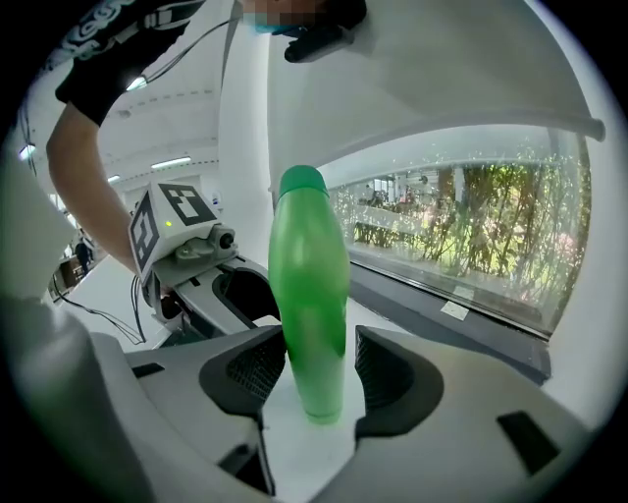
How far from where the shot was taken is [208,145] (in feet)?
8.44

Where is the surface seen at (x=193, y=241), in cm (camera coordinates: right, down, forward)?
(-10.0, -0.8, 10.2)

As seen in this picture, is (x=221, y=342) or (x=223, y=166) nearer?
(x=221, y=342)

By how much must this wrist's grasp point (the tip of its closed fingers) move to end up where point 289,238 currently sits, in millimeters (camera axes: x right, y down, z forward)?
(-6, -59, -32)

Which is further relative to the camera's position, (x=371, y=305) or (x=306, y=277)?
(x=371, y=305)

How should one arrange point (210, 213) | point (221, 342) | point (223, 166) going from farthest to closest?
point (223, 166) → point (210, 213) → point (221, 342)

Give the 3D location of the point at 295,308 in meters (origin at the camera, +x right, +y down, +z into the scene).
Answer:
(-0.011, 0.032, 0.078)

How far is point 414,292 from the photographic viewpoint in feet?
0.88

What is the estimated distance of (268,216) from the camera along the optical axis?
2.079 feet

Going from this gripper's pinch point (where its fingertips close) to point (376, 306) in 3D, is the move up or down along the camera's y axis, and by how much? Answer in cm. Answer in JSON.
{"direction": "down", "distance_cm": 6.4}

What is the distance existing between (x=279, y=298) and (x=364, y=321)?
26.3cm

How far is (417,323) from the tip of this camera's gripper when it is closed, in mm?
218

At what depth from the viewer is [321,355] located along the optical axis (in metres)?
0.09

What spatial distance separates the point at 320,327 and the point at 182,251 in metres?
0.12

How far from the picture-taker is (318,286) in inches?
2.95

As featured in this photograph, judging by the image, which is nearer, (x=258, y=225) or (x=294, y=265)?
(x=294, y=265)

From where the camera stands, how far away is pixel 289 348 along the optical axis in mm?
92

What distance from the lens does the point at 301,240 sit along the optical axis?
7.3cm

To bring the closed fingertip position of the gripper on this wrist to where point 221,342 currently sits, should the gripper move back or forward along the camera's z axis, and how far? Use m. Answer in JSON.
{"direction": "back", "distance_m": 0.043}

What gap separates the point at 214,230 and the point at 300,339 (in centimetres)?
11.3

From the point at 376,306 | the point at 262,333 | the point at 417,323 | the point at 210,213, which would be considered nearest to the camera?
the point at 262,333

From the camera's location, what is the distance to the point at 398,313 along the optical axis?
24.1 centimetres

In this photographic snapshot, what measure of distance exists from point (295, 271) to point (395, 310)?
0.26 meters

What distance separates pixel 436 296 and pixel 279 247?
31.6 centimetres

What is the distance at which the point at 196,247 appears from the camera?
10.3 centimetres

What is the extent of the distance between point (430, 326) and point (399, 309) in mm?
62

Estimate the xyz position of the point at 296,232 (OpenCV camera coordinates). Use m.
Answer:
(-0.009, -0.009, 0.074)
